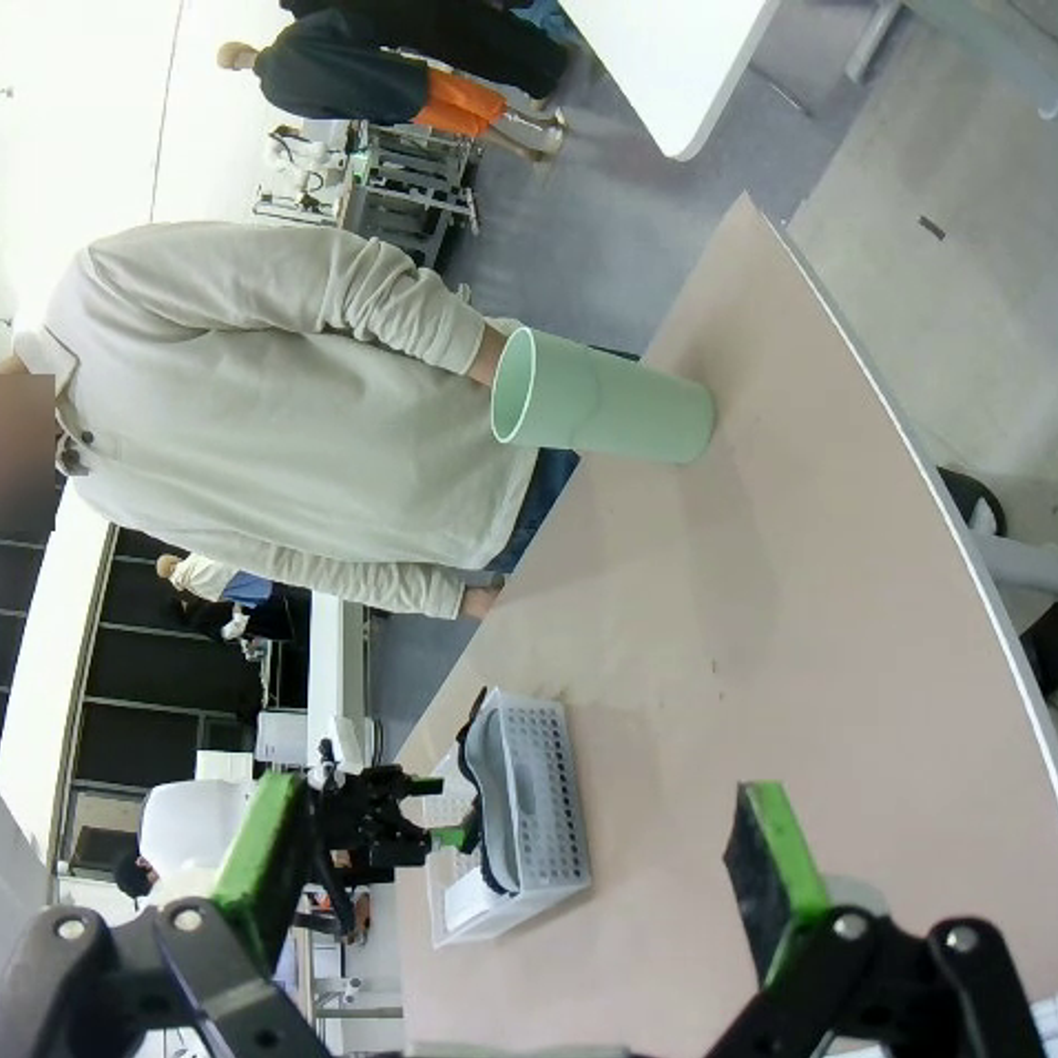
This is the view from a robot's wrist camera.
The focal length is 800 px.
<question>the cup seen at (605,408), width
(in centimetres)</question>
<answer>Around 7.2 centimetres</answer>
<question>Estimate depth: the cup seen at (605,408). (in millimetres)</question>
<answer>Around 562 millimetres</answer>
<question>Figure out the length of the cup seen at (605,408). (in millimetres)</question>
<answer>Around 172 millimetres</answer>
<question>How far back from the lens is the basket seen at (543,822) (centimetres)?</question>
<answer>Around 70.0 centimetres</answer>
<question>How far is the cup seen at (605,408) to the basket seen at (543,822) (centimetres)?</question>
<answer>Around 37.7 centimetres</answer>
